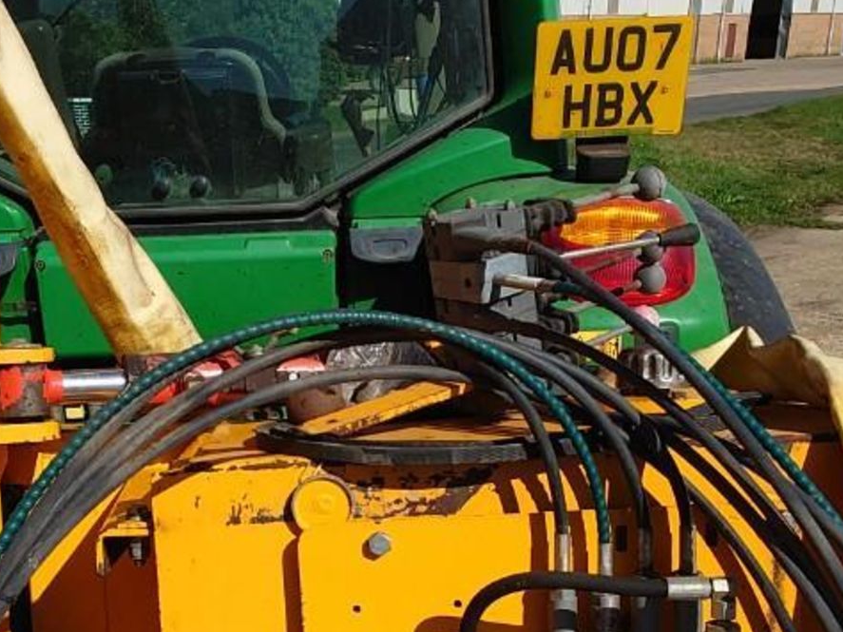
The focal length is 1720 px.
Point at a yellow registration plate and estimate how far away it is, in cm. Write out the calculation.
Position in the image: (611, 75)
Endpoints: (531, 94), (694, 50)
Size in pixels = √((694 − 531)² + (94 − 50)²) = 169 px
Real size ≈ 28.3 cm
Distance from the camera = focal length × real size ÷ size in pixels = 1720 × 28.3 ÷ 169 = 288.0 cm
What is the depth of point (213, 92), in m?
3.19
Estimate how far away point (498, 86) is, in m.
3.21
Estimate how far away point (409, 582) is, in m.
2.04
